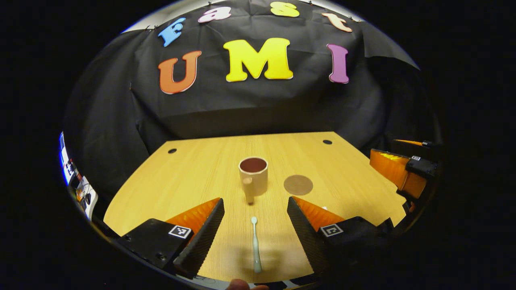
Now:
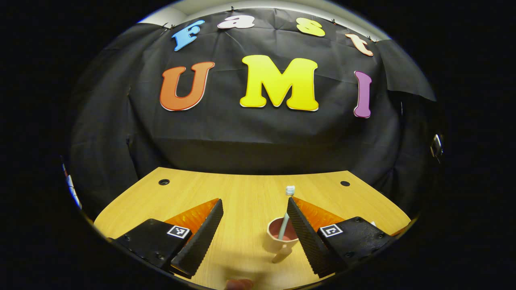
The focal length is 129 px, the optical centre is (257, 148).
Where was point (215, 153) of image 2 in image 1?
[212, 120]
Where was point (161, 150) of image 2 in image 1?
[166, 126]
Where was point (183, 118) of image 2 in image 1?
[182, 97]
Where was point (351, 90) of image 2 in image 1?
[325, 60]
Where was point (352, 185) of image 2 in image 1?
[330, 140]
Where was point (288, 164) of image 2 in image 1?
[272, 124]
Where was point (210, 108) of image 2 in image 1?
[203, 86]
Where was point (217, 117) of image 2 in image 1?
[209, 93]
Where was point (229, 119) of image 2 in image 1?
[219, 93]
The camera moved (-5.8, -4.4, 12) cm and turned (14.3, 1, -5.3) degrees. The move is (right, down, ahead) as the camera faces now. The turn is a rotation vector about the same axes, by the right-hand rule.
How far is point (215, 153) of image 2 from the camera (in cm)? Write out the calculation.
Same point in image 1: (212, 120)
Lens distortion: small
With the camera's turn undone = (212, 120) rotated by (-14.3, -1, 5.3) degrees = (212, 148)
Parallax in y = 148 - 153 = -5 px, too small to triangulate
Depth: about 48.3 cm
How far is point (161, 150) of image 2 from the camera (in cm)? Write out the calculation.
Same point in image 1: (166, 126)
Lens distortion: too large to triangulate
Depth: about 47.1 cm
